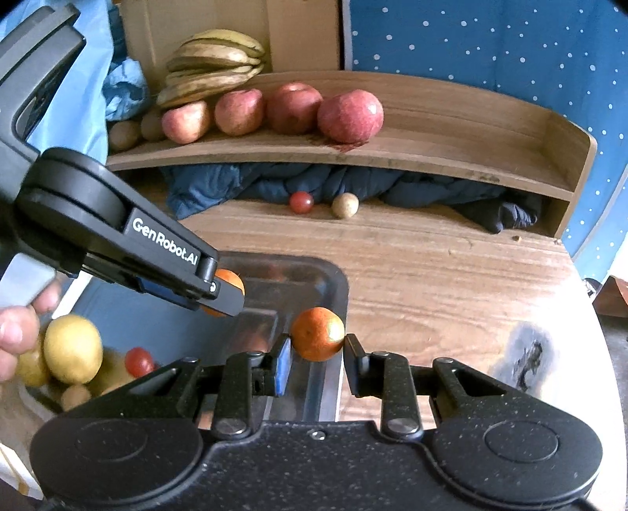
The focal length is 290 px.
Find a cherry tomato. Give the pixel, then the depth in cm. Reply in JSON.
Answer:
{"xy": [139, 361], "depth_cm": 17.8}

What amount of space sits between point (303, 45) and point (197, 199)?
237mm

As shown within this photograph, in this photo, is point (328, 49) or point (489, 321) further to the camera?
point (328, 49)

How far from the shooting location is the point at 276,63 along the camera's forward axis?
1.022ft

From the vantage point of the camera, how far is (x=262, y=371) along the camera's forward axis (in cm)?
10.1

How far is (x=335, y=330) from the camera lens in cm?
13.8

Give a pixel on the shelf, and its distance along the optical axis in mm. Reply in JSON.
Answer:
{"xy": [451, 133], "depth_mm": 310}

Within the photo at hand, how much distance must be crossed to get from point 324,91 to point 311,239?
19.5 cm

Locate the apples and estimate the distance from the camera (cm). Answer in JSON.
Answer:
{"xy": [349, 116], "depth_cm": 25.6}

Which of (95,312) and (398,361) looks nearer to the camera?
(398,361)

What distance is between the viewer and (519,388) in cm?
16.4

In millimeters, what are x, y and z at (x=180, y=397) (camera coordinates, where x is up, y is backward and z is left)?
(-32, -64, 35)

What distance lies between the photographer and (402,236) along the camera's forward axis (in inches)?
11.14

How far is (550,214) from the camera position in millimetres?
267

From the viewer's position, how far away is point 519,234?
0.278 m

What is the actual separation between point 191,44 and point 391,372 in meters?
0.409

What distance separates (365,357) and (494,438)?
6.3cm

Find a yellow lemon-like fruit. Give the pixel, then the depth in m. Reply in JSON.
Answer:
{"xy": [72, 348], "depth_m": 0.154}

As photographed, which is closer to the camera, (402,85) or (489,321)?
(489,321)

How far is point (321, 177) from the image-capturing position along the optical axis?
1.026 feet

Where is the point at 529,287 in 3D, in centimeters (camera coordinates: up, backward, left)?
(-1.5, -22.6, -20.1)
